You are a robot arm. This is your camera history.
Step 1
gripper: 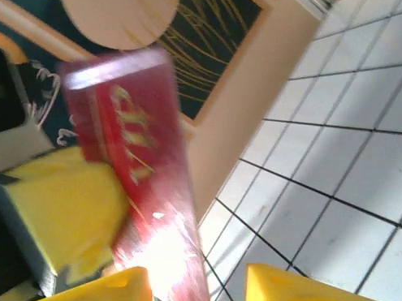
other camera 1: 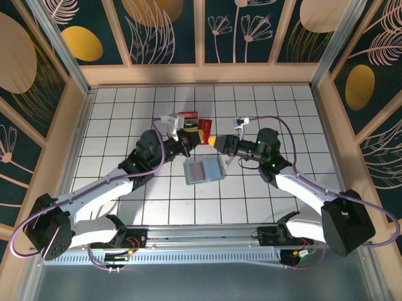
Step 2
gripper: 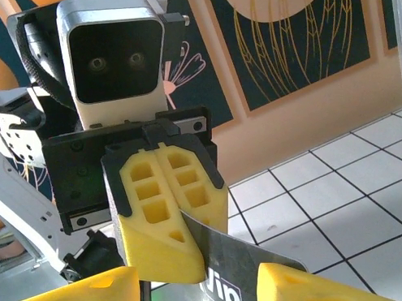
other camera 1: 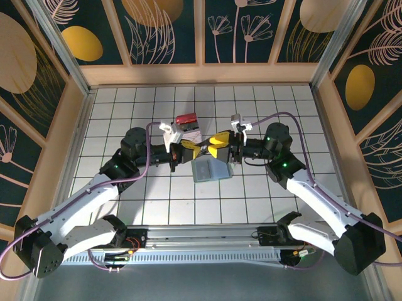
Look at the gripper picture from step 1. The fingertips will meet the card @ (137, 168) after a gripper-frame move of two centimetres to the left, three centimetres up and two centimetres forward.
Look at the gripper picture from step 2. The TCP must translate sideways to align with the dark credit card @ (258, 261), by two centimetres to the right.
